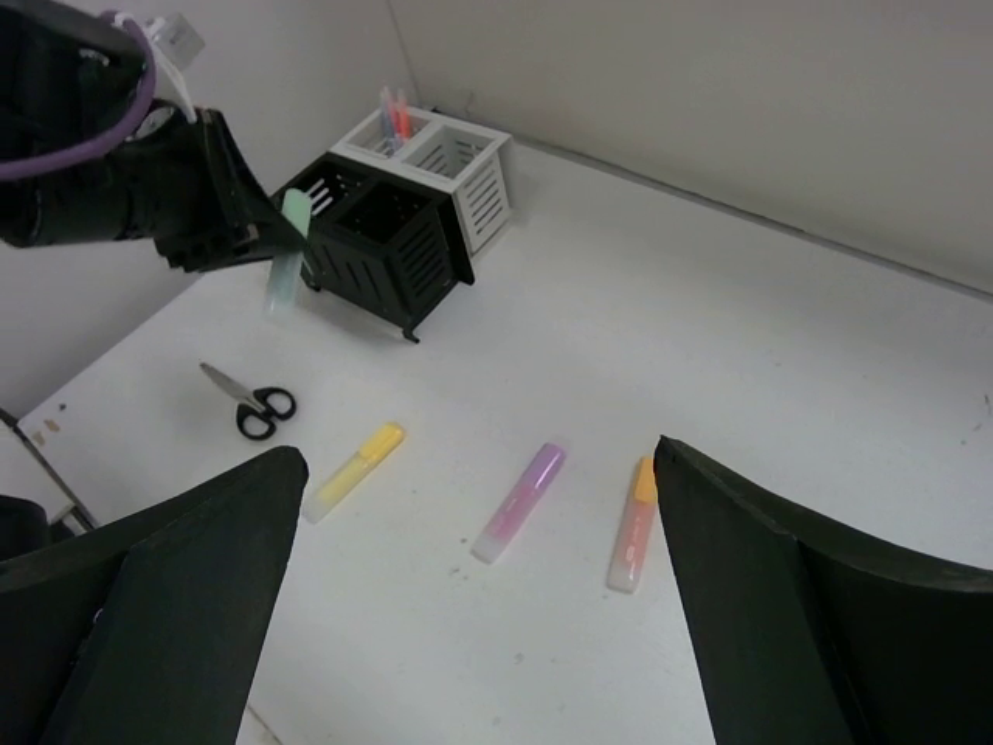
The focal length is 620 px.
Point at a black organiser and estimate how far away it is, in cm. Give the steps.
Pixel: (357, 232)
Edges: (344, 296), (405, 181)
Apparent size = √((405 − 344)² + (296 − 181)²) = 130 px
True size ≈ 14.5 cm
Depth = focal length × true size ÷ apparent size = 620 × 14.5 ÷ 130 = 69.2 cm
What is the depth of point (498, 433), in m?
0.60
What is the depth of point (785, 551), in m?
0.08
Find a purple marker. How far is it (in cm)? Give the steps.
Pixel: (505, 523)
Edges: (480, 559), (559, 448)
Apparent size = √((559 − 480)² + (559 − 448)²) = 136 px
True size ≈ 12.2 cm
Depth = focal length × true size ÷ apparent size = 620 × 12.2 ÷ 136 = 55.6 cm
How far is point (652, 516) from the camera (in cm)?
51.8
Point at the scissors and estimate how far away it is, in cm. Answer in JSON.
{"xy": [264, 407], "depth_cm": 65.5}
